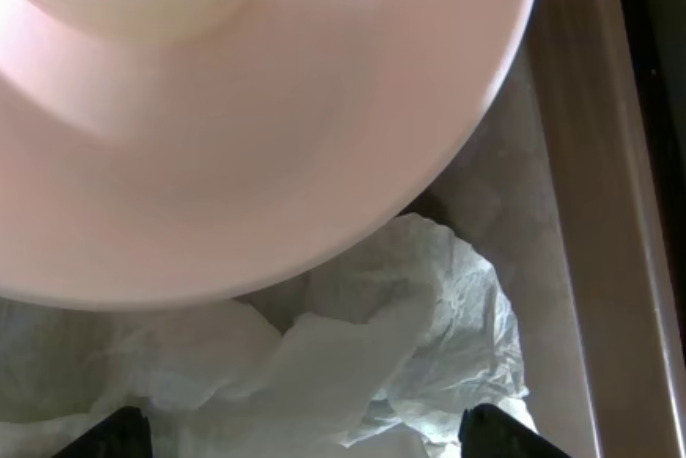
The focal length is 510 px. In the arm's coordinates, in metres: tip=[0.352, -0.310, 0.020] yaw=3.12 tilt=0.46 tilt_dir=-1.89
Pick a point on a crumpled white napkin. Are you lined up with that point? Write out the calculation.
Crumpled white napkin: pixel (315, 369)
Spot straight below the gripper: (295, 427)
Error right in the image ≈ 0.004 m
Error up in the image ≈ 0.011 m
Image right, in the arm's axes = (cos(yaw), sin(yaw)) = (cos(3.12), sin(3.12)) = (-1.000, 0.022)
Image up, in the arm's axes = (-sin(yaw), cos(yaw)) = (-0.022, -1.000)
Move = error right * image right + error up * image up = 0.004 * (-1.000, 0.022) + 0.011 * (-0.022, -1.000) = (-0.004, -0.011) m
Goal = tip + move = (0.352, -0.310) + (-0.004, -0.011) = (0.348, -0.321) m
Distance to move = sqrt((-0.004)^2 + (-0.011)^2) = 0.012 m
Lined up (within 0.02 m)? 0.012 < 0.02, so yes
